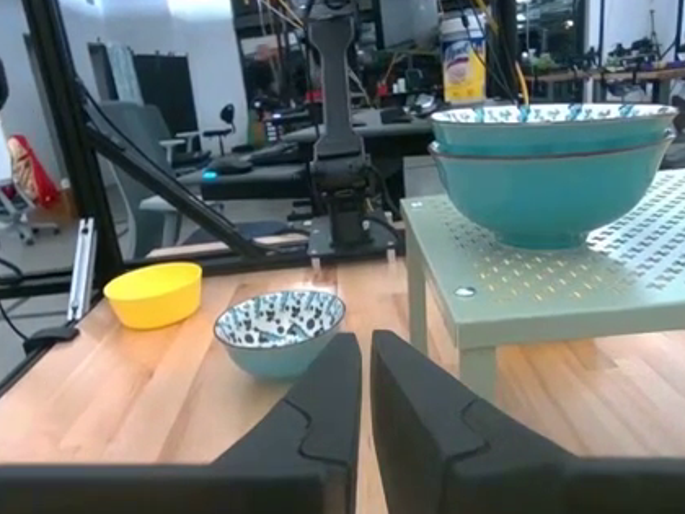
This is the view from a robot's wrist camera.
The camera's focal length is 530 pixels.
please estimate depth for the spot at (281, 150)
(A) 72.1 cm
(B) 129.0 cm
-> (B) 129.0 cm
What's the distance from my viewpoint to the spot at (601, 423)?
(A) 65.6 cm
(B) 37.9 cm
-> (B) 37.9 cm
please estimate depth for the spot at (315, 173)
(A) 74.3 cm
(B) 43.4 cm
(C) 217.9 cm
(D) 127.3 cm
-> (A) 74.3 cm
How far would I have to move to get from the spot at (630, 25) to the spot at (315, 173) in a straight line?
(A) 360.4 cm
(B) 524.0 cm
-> (B) 524.0 cm
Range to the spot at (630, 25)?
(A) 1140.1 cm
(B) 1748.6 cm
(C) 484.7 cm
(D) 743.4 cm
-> (C) 484.7 cm
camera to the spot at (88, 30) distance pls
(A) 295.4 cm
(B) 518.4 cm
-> (B) 518.4 cm
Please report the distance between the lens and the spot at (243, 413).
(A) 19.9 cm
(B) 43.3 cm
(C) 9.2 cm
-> (B) 43.3 cm
